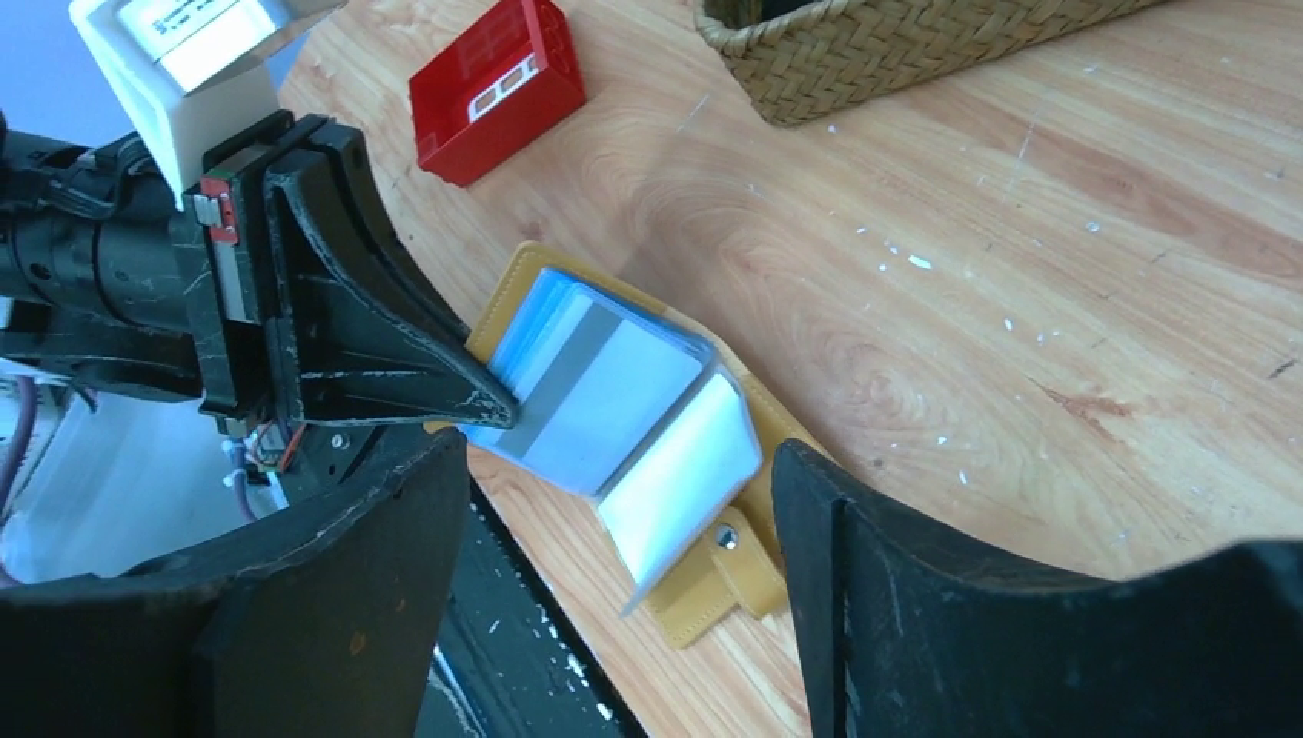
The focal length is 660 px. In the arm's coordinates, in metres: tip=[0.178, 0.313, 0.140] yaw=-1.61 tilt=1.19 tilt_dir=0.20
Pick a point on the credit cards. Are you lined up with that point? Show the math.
Credit cards: at (616, 406)
Going straight down, the gripper lands at: (803, 479)
Offset right in the picture: about -0.058 m
Offset up in the picture: about 0.028 m
Picture right, in the arm's axes = (cos(yaw), sin(yaw)) = (cos(-1.61), sin(-1.61)) = (-0.039, -0.999)
Picture up, in the arm's axes = (-sin(yaw), cos(yaw)) = (0.999, -0.039)
Move = offset right * picture right + offset up * picture up = -0.058 * (-0.039, -0.999) + 0.028 * (0.999, -0.039) = (0.030, 0.057) m
Target = tip + move = (0.178, 0.313) + (0.030, 0.057) = (0.208, 0.370) m
Length of the move = sqrt(0.030^2 + 0.057^2) = 0.064 m
Lined up (within 0.02 m)? 0.064 >= 0.02, so no
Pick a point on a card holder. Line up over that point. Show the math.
Card holder: at (722, 577)
Going straight down, the gripper lands at: (803, 479)
Offset right in the picture: about -0.031 m
Offset up in the picture: about -0.036 m
Picture right, in the arm's axes = (cos(yaw), sin(yaw)) = (cos(-1.61), sin(-1.61)) = (-0.039, -0.999)
Picture up, in the arm's axes = (-sin(yaw), cos(yaw)) = (0.999, -0.039)
Move = offset right * picture right + offset up * picture up = -0.031 * (-0.039, -0.999) + (-0.036) * (0.999, -0.039) = (-0.035, 0.032) m
Target = tip + move = (0.178, 0.313) + (-0.035, 0.032) = (0.143, 0.345) m
Length of the move = sqrt((-0.035)^2 + 0.032^2) = 0.047 m
Lined up before the move (within 0.02 m)? 0.047 >= 0.02, so no
